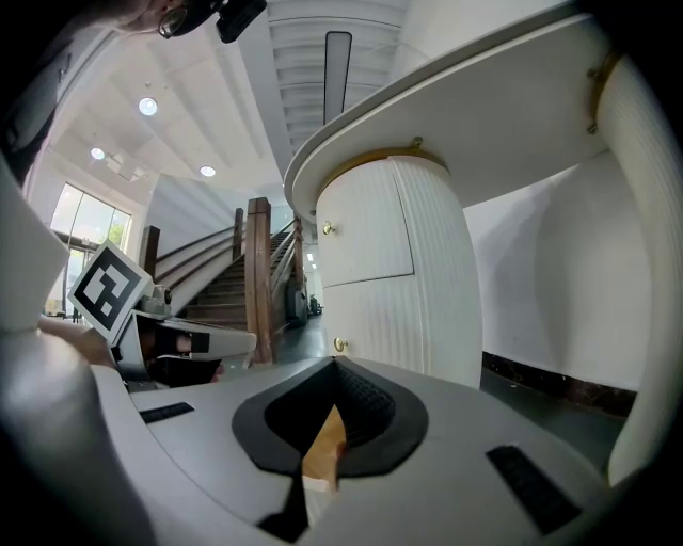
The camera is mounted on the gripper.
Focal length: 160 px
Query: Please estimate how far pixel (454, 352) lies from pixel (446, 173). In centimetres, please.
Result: Around 35.6 centimetres.
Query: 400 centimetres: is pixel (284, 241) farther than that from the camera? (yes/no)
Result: No.
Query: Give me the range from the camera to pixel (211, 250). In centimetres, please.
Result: Around 237.7 centimetres.
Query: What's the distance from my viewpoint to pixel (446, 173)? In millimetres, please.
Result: Around 280 millimetres.
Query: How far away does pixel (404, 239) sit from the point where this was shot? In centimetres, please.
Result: Around 23.4 centimetres.
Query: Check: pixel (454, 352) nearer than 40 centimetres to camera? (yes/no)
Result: Yes.
